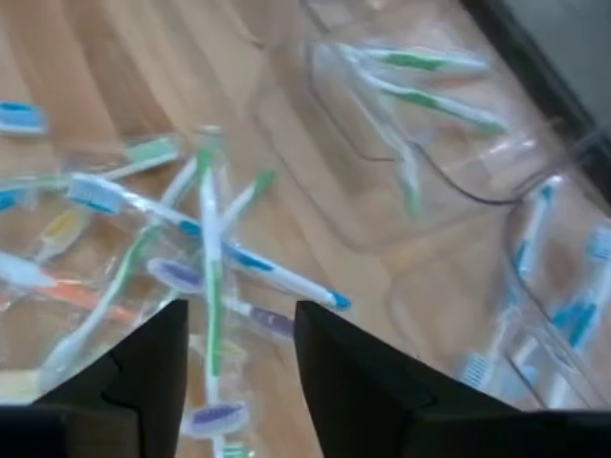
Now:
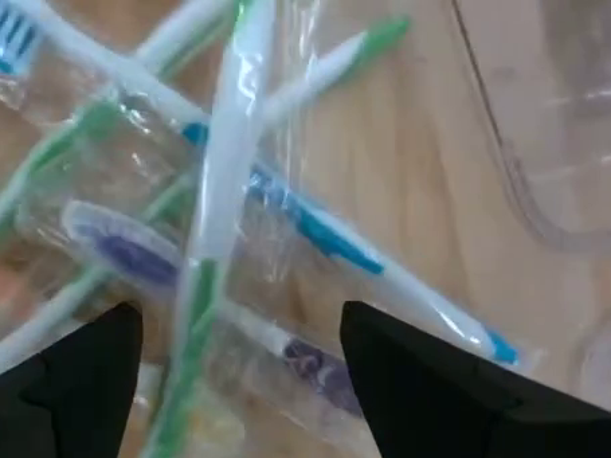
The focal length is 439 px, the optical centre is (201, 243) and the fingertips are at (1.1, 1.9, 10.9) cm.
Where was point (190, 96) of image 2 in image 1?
[188, 215]
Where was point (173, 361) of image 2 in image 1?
[209, 325]
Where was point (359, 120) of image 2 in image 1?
[259, 219]
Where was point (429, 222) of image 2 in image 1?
[299, 252]
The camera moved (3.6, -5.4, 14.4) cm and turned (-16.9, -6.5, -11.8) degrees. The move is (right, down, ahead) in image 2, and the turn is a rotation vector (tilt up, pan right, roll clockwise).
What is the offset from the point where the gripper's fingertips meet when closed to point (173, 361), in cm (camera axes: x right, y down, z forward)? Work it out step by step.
In image 1: (209, 325)
Lens distortion: small
Without the rotation = (209, 325) rotated by (16.9, 6.5, 11.8) degrees = (255, 200)
Parallax in y = 200 - 361 = -161 px
Pixels from centre = 200 - 243 = -43 px
Depth = (focal length · move down - pixels from centre · move ahead) / parallax = (439 · (-5.4) - (-43) · 14.4) / (-161) = (-2370.6 - (-619.2)) / (-161) = -1751.4 / (-161) = 10.9 cm
Right of the camera = (x - centre x) · depth / focal length = (173 - 201) · 10.9 / 439 = -0.7 cm
Down from the camera = (y - centre y) · depth / focal length = (361 - 243) · 10.9 / 439 = 2.9 cm
Offset = (right, down, depth) - fingertips = (-0.7, 2.9, 10.9) - (1.1, 1.9, 10.9) = (-1.8, 1.0, 0.0) cm
Between the fingers? maybe
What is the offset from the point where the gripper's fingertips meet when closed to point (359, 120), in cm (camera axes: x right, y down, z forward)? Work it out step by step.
In image 1: (259, 219)
Lens distortion: small, but the point shifts too little to triangulate reliably
Depth ≈ 13.0 cm
Right of the camera = (x - centre x) · depth / focal length = (359 - 201) · 13.0 / 439 = 4.7 cm
Down from the camera = (y - centre y) · depth / focal length = (120 - 243) · 13.0 / 439 = -3.6 cm
Offset = (right, down, depth) - fingertips = (4.7, -3.6, 13.0) - (1.1, 1.9, 10.9) = (3.6, -5.5, 2.1) cm
Between the fingers? no
